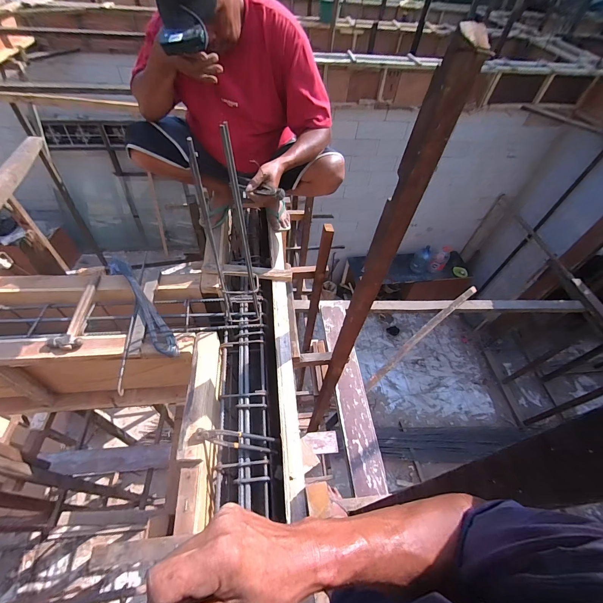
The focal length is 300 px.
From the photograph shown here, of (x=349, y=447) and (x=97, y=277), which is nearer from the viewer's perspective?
(x=97, y=277)

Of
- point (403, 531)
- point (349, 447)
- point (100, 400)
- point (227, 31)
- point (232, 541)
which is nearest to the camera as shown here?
point (232, 541)

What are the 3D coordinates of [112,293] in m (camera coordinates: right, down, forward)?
(-0.678, -0.029, 1.080)

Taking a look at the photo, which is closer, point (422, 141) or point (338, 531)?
point (338, 531)

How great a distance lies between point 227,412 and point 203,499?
0.28 meters

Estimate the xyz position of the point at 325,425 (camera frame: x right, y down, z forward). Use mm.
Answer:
(177, 916, 2213)

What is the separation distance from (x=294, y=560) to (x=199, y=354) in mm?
733

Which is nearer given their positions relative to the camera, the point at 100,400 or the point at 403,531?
the point at 403,531

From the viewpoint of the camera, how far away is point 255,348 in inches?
39.11

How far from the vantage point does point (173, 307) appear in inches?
40.74

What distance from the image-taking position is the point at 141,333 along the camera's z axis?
35.95 inches

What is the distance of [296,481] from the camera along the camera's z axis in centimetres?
72.6

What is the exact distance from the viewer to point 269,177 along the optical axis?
0.83 m

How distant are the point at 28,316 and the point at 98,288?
0.28 metres

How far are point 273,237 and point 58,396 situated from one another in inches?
39.89

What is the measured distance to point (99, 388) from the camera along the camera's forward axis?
3.842ft

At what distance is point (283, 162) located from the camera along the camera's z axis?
86.5cm

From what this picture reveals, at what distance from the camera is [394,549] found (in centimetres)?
29.4

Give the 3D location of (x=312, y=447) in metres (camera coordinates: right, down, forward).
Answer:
(0.078, 1.016, 2.096)

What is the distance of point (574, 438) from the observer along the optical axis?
12.80 inches

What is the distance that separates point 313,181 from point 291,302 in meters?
0.76

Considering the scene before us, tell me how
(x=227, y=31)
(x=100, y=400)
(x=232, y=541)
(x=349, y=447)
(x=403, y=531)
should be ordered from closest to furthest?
(x=232, y=541) < (x=403, y=531) < (x=227, y=31) < (x=100, y=400) < (x=349, y=447)

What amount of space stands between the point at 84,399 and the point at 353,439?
5.357 ft
